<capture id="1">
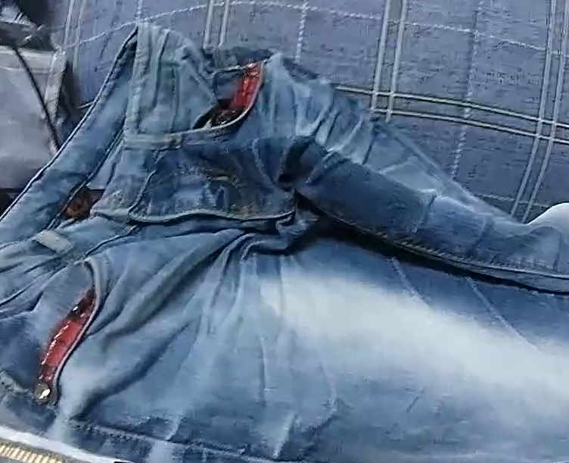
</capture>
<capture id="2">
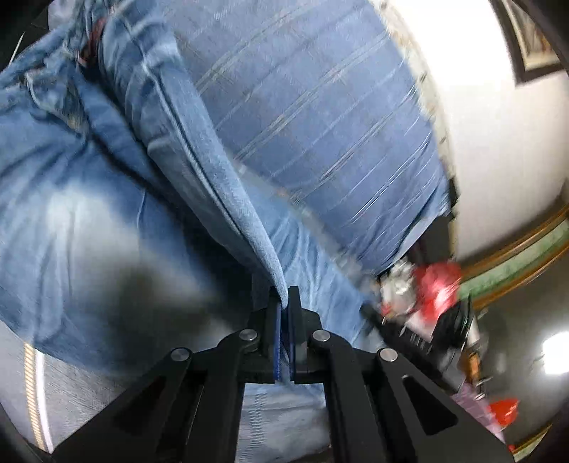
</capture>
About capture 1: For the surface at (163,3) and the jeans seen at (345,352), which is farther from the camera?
The surface at (163,3)
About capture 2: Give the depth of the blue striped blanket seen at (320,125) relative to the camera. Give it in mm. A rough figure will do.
376 mm
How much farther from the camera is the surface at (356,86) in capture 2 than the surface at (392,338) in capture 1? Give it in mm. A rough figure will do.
75 mm
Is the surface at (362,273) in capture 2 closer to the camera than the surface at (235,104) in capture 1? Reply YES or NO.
NO
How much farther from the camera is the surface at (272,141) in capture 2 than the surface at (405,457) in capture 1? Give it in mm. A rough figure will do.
193 mm
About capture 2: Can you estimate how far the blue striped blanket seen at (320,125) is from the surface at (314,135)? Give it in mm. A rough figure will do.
24 mm
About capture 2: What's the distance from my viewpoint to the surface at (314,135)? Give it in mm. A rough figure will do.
388 mm
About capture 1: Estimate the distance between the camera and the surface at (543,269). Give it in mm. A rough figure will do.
300 mm
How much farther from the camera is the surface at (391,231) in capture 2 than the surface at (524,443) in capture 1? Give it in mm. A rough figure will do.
417 mm
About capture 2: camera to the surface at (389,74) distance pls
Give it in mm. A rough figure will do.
325 mm
